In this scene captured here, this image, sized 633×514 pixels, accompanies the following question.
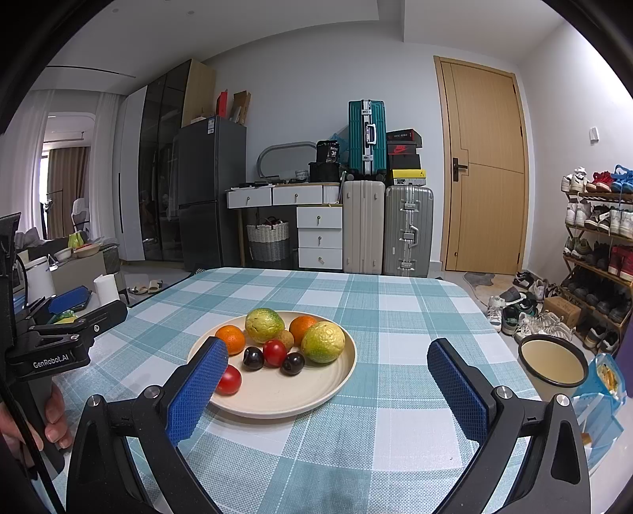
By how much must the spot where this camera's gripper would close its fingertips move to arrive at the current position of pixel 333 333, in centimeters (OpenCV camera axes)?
(0.5, 3.2, 14.5)

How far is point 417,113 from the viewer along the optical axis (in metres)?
1.938

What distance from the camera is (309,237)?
6.578 feet

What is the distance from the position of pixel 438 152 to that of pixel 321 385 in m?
2.472

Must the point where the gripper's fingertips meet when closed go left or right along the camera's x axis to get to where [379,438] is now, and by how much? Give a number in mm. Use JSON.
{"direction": "right", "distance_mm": 45}

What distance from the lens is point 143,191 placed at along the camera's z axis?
2.312 metres

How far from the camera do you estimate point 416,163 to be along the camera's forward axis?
1.733 metres

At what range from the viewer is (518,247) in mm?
2113

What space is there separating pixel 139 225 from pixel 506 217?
14.373ft

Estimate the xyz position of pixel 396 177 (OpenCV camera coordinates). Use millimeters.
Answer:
(537, -754, 1749)

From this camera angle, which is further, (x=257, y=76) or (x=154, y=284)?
(x=257, y=76)

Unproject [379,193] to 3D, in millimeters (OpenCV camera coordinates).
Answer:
(400, -623, 1785)

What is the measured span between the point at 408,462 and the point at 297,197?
76.36 inches

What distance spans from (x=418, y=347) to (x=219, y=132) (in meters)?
2.316

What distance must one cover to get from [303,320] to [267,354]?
0.240 ft

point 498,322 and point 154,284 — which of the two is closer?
point 498,322

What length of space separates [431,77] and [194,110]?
8.682 feet

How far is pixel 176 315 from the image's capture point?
39.5cm

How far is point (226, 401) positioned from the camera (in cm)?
21.1

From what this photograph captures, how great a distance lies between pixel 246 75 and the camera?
2.056 meters

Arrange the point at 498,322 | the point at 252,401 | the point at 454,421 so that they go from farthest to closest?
the point at 498,322 → the point at 252,401 → the point at 454,421

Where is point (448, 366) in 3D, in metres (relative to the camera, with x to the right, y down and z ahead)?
(0.049, 0.038, 0.085)

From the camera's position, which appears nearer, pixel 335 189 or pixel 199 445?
pixel 199 445

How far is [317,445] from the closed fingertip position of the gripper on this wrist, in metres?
0.121

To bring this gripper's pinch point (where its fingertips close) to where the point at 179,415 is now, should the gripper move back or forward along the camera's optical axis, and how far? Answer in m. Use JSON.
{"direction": "back", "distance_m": 0.070}

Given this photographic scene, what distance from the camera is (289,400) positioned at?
0.222m

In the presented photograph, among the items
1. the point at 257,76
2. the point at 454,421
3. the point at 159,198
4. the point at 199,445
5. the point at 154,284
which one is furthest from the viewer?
the point at 159,198
